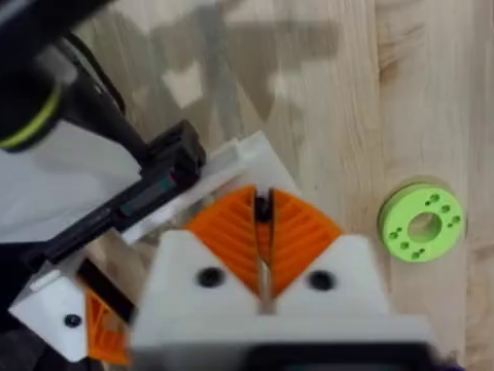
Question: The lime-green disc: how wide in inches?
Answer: around 3.4 inches

